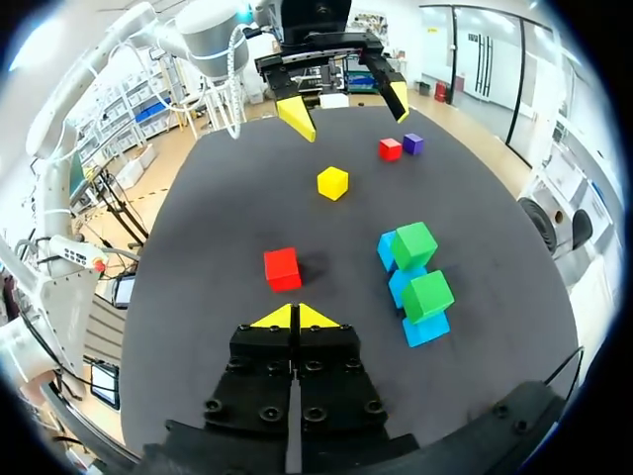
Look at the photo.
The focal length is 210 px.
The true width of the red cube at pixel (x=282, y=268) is 3.0 centimeters.
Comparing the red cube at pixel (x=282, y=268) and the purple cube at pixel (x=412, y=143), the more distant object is the purple cube.
